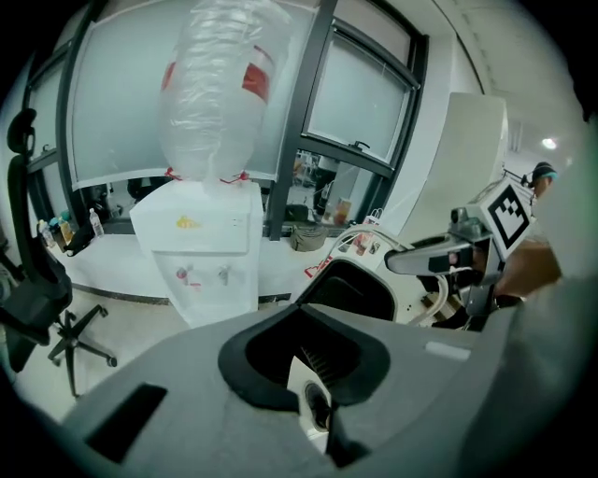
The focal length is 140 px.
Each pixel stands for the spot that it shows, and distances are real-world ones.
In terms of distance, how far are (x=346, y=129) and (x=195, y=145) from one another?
3.096 ft

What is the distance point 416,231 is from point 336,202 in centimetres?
77.3

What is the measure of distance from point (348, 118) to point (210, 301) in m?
1.233

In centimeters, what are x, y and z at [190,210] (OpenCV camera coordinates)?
(-21.3, -5.1, 23.3)

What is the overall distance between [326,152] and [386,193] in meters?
0.703

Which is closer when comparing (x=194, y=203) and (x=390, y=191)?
(x=194, y=203)

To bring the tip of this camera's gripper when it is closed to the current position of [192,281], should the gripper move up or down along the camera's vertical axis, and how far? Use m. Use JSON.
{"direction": "down", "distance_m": 0.084}

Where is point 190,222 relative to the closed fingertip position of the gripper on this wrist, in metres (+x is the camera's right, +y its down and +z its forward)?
(-0.225, -0.081, 0.130)

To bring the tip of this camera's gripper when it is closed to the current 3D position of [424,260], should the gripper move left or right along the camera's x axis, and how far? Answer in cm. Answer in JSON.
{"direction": "right", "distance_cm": 13.7}

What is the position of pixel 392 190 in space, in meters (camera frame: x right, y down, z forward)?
(0.827, -0.405, 1.080)

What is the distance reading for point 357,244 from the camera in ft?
3.740

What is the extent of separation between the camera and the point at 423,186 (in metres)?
0.815

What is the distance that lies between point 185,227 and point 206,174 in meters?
0.119

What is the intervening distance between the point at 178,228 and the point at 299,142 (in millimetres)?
746

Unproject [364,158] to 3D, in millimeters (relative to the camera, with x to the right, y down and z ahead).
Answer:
(476, -570, 891)

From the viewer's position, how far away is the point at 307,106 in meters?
0.612

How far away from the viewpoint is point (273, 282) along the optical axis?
880mm

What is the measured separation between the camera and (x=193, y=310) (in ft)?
1.311

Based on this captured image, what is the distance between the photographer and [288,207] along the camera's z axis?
1.235 metres

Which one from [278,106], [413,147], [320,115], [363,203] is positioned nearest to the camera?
[278,106]

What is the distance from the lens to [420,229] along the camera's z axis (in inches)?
33.80

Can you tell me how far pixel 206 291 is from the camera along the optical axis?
39.8 centimetres

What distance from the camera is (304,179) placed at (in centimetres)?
100.7

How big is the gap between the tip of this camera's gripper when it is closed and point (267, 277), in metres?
0.784

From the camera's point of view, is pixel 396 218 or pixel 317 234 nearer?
pixel 317 234

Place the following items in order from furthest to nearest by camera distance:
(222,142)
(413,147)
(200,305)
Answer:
(413,147), (200,305), (222,142)

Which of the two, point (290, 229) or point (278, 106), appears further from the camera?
point (290, 229)
